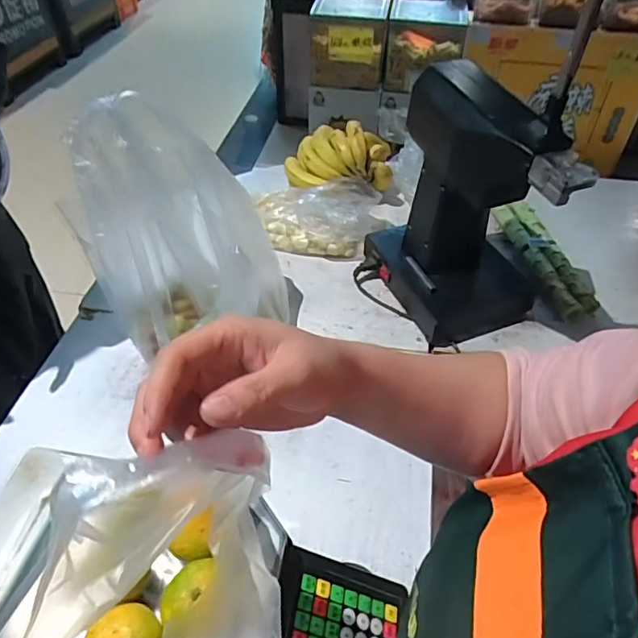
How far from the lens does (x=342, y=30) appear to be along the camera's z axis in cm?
240.9

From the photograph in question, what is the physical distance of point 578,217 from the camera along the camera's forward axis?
46.66 inches

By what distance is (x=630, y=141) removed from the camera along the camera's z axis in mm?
2285

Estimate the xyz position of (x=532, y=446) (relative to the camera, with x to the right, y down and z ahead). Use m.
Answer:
(0.155, 0.092, 0.372)

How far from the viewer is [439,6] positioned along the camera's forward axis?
2.172 meters

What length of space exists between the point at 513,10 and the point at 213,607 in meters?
2.107

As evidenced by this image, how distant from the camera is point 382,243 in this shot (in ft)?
3.175

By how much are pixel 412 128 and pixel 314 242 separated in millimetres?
301

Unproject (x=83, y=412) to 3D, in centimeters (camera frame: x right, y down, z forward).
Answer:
(-34.7, 13.7, 77.3)

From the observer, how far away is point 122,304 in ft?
2.703

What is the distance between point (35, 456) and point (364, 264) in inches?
24.59

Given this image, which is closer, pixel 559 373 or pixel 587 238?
pixel 559 373

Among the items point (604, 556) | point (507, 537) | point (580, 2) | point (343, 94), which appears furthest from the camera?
point (343, 94)

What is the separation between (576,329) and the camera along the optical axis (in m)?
0.888

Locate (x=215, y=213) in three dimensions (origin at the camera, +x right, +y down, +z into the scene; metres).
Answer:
(-0.138, -0.140, 0.699)

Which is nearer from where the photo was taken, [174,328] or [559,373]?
[559,373]

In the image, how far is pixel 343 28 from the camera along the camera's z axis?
239.6 cm

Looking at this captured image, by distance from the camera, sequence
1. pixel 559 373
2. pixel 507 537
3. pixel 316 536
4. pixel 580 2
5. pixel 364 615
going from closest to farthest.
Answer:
pixel 507 537 → pixel 559 373 → pixel 364 615 → pixel 316 536 → pixel 580 2

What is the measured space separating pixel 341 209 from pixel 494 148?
395mm

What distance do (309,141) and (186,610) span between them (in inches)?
36.53

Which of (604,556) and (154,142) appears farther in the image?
(154,142)

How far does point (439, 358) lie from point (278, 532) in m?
0.249

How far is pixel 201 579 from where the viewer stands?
0.419m
